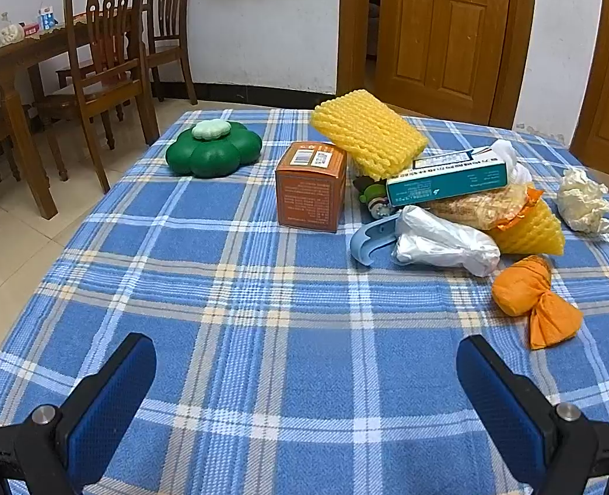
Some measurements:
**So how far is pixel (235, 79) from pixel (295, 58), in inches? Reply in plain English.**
A string stretched from pixel (235, 79) to pixel (295, 58) would measure 17.3 inches.

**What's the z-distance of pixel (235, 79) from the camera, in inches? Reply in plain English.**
Measured from the camera, pixel (235, 79) is 80.9 inches away.

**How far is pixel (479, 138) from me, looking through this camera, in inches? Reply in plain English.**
Looking through the camera, pixel (479, 138) is about 16.2 inches away.

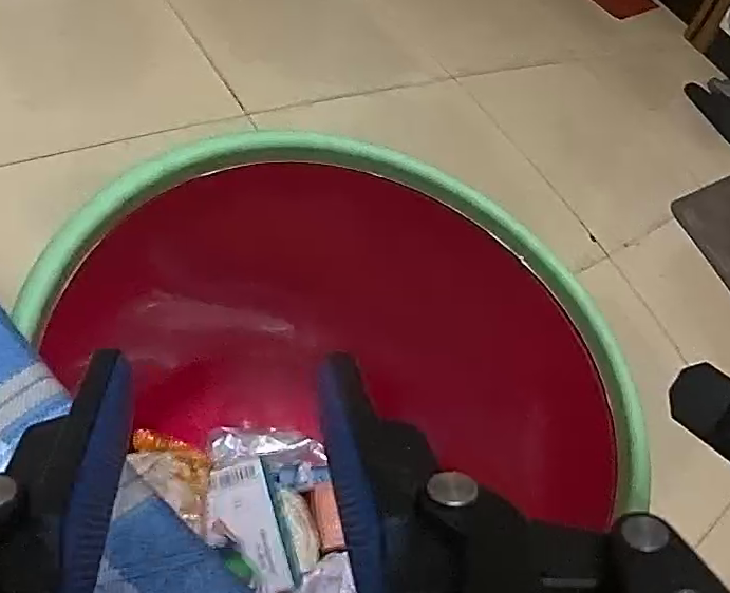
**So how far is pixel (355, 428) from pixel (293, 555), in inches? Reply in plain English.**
A string stretched from pixel (355, 428) to pixel (293, 555) would measure 11.8 inches.

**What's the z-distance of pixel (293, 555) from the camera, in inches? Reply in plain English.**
Measured from the camera, pixel (293, 555) is 14.4 inches away.

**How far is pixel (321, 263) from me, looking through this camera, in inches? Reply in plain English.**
Looking through the camera, pixel (321, 263) is about 13.1 inches away.

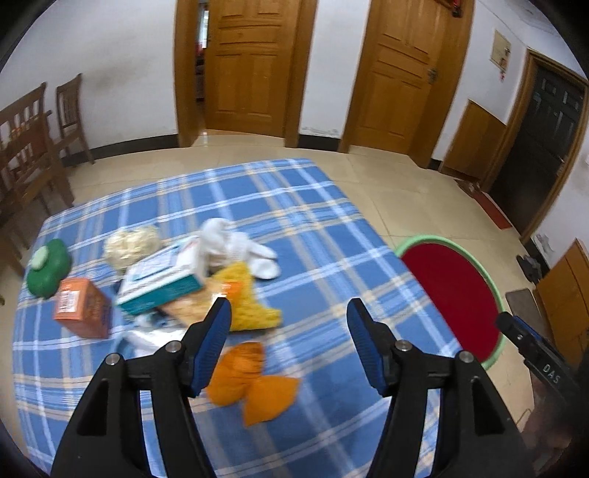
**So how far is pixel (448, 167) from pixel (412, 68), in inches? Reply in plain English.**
A string stretched from pixel (448, 167) to pixel (412, 68) would measure 43.5 inches.

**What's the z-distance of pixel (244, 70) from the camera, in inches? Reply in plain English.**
Measured from the camera, pixel (244, 70) is 57.0 inches away.

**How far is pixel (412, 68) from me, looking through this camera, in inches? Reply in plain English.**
Looking through the camera, pixel (412, 68) is about 53.4 inches away.

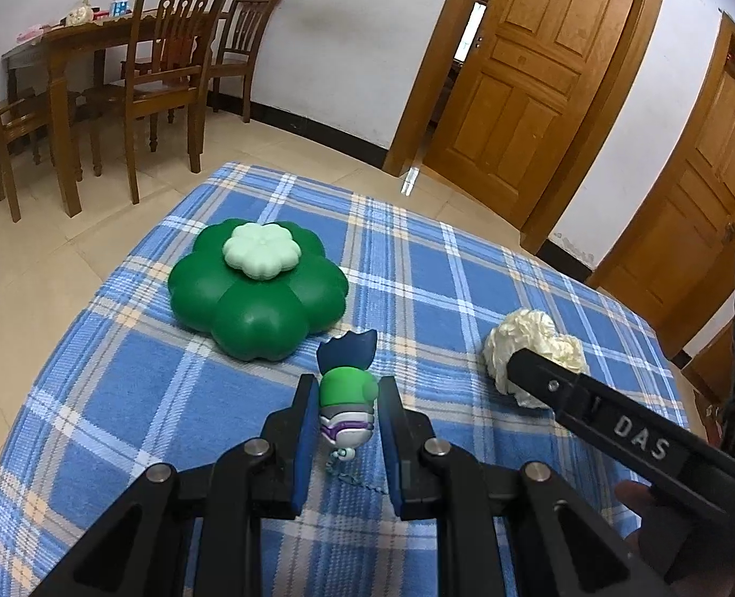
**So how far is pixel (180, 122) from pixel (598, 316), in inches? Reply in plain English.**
A string stretched from pixel (180, 122) to pixel (598, 316) would measure 90.4 inches.

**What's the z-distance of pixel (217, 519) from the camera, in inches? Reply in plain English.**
Measured from the camera, pixel (217, 519) is 1.9 inches away.

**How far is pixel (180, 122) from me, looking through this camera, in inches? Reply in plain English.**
Looking through the camera, pixel (180, 122) is about 64.9 inches away.

